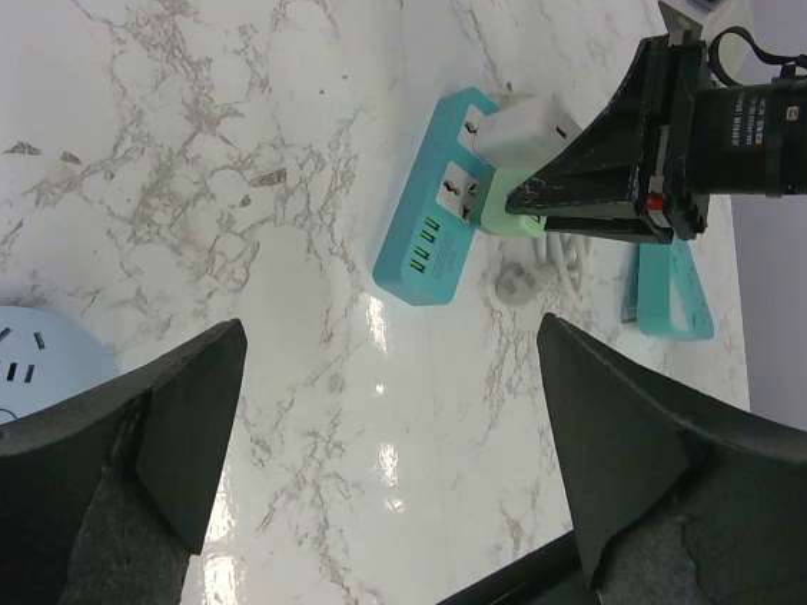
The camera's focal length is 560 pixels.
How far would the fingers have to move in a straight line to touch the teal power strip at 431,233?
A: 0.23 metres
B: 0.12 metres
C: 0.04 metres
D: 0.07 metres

A

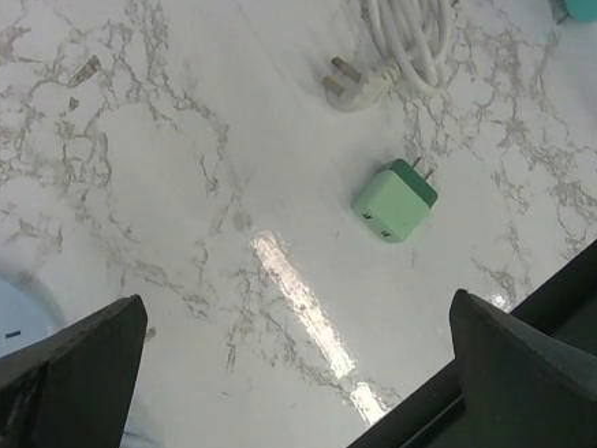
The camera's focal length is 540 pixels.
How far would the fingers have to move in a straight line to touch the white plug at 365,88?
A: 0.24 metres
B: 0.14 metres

A

